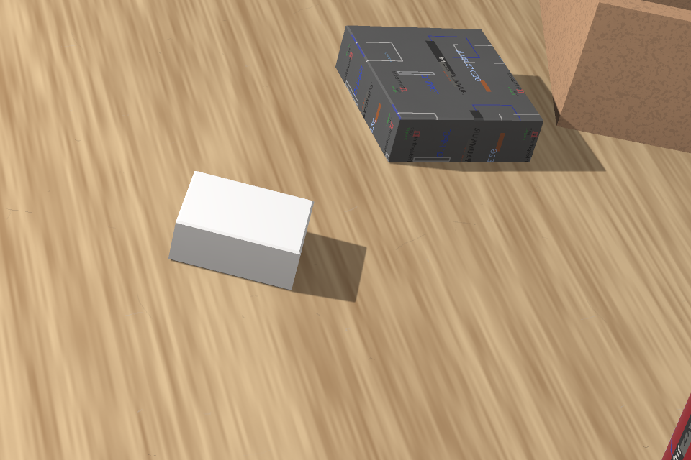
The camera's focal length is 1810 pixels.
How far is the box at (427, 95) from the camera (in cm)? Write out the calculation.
Actual span ≈ 9.0 cm
Endpoints: (350, 93), (528, 98)
Span in pixels = √((528 − 350)² + (98 − 93)²) = 178 px
Distance = focal length × actual span / span in pixels = 1810 × 9.0 / 178 = 91.5 cm
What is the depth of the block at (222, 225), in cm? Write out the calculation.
Actual span ≈ 5.5 cm
Endpoints: (178, 214), (302, 245)
Span in pixels = √((302 − 178)² + (245 − 214)²) = 128 px
Distance = focal length × actual span / span in pixels = 1810 × 5.5 / 128 = 77.8 cm
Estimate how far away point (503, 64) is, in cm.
93.1
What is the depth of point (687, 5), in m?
1.09
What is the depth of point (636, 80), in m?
0.93
